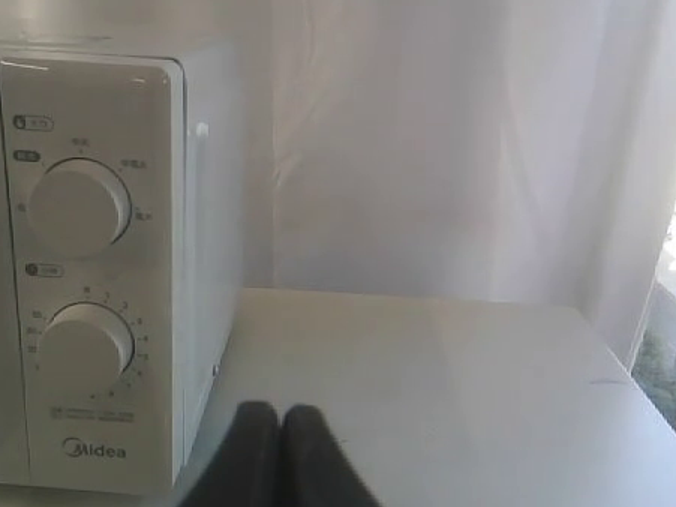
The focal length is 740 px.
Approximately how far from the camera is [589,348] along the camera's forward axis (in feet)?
1.91

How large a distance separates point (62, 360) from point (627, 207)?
48.4 cm

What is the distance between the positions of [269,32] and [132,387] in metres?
0.36

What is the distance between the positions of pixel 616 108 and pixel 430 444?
33.7 centimetres

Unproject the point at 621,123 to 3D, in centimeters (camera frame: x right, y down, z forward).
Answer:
(22.8, -10.5, 62.4)

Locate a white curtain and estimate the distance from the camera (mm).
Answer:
(462,98), 622 mm

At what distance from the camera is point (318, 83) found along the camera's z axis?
0.62 meters

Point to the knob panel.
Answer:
[78, 249]

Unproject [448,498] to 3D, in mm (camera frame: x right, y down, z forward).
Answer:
(58, 130, 398)

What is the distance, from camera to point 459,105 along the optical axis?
24.55 inches

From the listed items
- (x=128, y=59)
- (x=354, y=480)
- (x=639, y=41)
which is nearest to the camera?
(x=354, y=480)

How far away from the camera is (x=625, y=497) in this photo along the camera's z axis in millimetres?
409

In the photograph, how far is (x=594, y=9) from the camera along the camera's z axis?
0.59 metres

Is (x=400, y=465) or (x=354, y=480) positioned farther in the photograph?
(x=400, y=465)

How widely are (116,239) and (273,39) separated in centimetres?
34.4

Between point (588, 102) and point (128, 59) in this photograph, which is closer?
point (128, 59)

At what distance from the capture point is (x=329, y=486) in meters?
0.09

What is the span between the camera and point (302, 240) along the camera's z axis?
2.209 feet

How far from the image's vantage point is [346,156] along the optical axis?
2.109 feet
